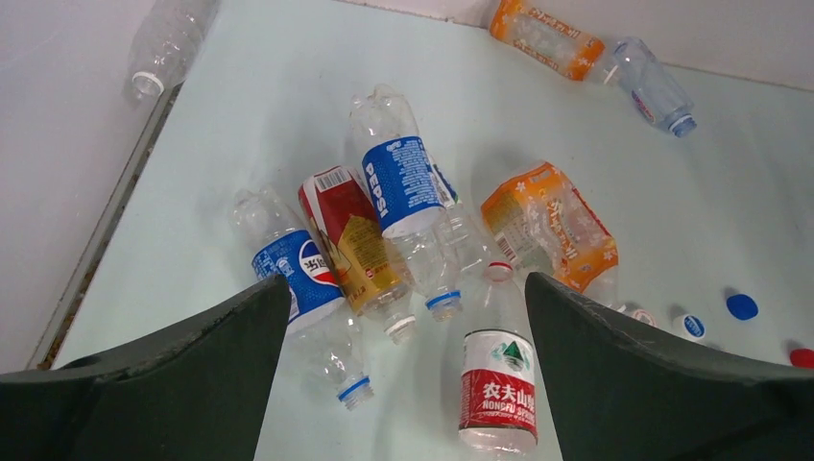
(1) What lateral direction in this image must the bottle at [273, 232] travel to become aligned with the gripper?
Solution: right
(2) Judging by the photo, is the blue label at [394, 162] left of the gripper fingertips or right of them?
Solution: left
(3) Direction in the image for moving the bottle at [273, 232] to the blue label at [394, 162]? Answer up or down.
Solution: up
